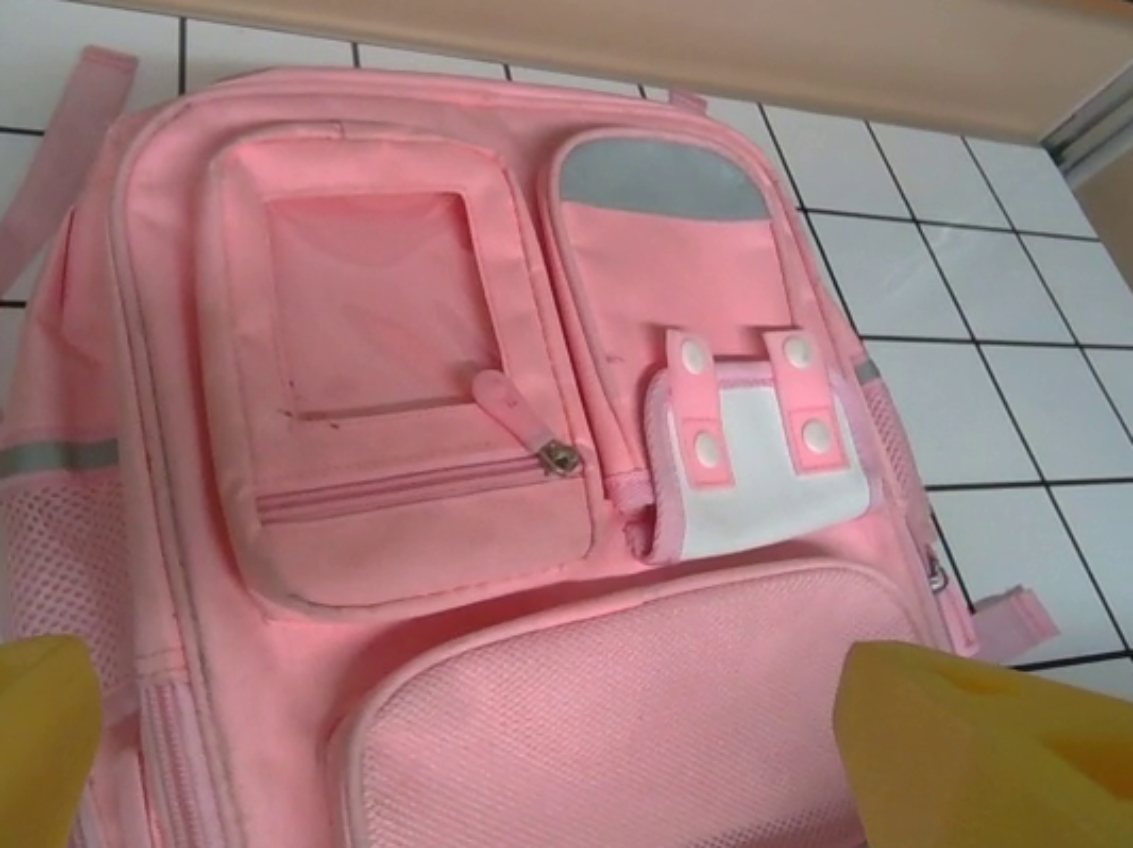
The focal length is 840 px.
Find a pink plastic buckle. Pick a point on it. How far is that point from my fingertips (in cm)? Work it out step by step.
Where the fingertips would meet: at (467, 681), depth ~ 9.4 cm
Pink plastic buckle: at (806, 400), depth ~ 31.8 cm
Ahead = object depth - fingertip depth = 31.8 - 9.4 = 22.4 cm
Right of the fingertips ~ 13.2 cm
Down from the fingertips ~ -2.4 cm
Straight-line distance = sqrt(ahead**2 + right**2 + down**2) = sqrt(22.4**2 + 13.2**2 + (-2.4)**2) = 26.1 cm
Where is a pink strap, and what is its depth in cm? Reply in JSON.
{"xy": [92, 103], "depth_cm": 42.6}
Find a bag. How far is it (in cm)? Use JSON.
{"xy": [455, 477], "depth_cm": 24.3}
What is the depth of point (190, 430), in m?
0.227
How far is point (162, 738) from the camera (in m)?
0.197
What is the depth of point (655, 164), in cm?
33.8
